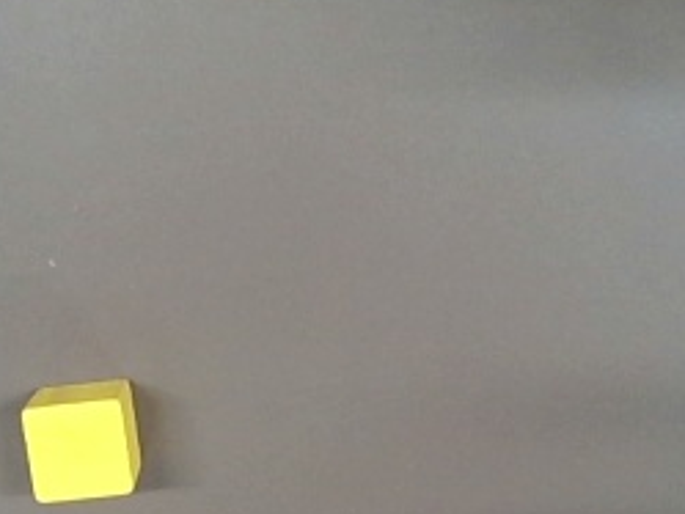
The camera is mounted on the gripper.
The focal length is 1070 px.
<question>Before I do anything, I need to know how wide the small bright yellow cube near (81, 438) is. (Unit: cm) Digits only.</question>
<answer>5.4</answer>
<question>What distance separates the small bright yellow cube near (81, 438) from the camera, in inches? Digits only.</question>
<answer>20.5</answer>
